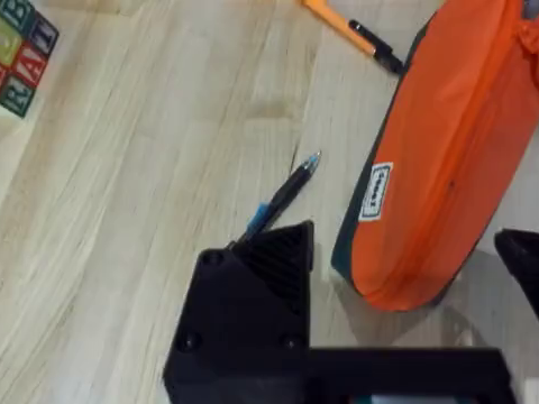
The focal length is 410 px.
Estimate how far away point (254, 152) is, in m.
0.318
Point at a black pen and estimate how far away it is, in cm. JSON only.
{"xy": [268, 212], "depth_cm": 29.3}
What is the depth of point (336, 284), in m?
0.280
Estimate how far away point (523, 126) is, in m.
0.239
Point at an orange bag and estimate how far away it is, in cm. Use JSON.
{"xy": [486, 76], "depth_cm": 21.5}
